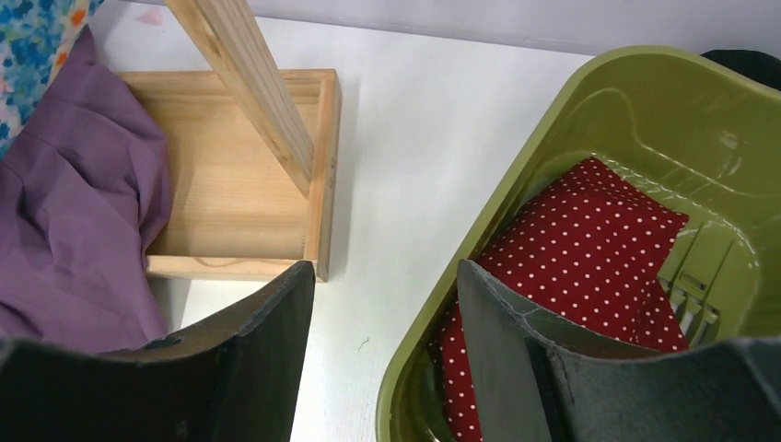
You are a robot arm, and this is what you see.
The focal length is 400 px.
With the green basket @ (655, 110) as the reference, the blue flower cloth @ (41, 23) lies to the left in the picture.
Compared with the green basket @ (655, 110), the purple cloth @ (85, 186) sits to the left in the photo.
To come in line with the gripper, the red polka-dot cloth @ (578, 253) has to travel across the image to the left.
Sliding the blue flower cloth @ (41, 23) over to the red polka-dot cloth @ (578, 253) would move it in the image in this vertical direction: down.
